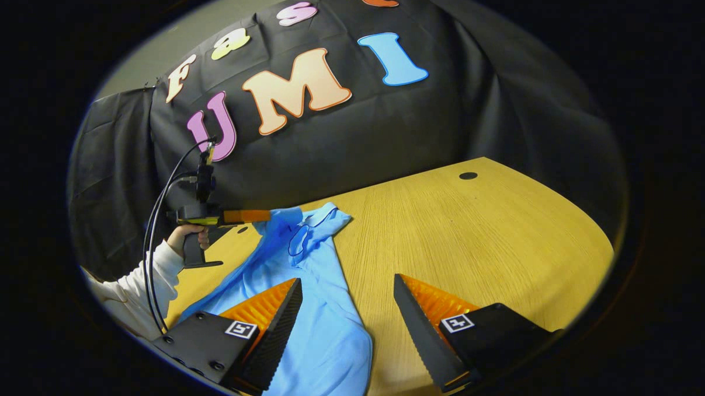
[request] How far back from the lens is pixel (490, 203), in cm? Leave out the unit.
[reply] 30
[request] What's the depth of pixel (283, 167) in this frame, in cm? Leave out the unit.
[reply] 64
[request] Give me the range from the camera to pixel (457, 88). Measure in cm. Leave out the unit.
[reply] 47
